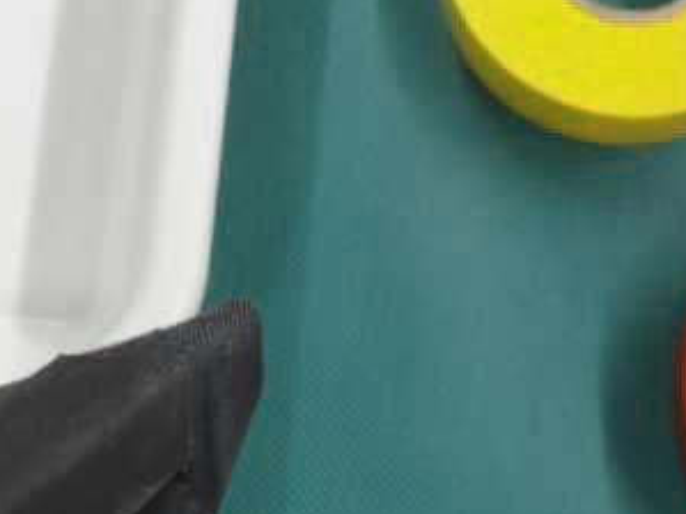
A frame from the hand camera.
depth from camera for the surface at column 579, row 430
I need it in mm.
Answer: 276 mm or so.
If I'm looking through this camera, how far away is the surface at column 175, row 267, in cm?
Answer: It's about 24.7 cm away.
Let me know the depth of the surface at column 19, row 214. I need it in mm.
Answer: Approximately 288 mm.
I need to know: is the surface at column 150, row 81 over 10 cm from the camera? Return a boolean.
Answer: True
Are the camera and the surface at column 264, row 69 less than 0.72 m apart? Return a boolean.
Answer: True
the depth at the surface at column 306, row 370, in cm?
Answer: Roughly 28.0 cm from the viewpoint.
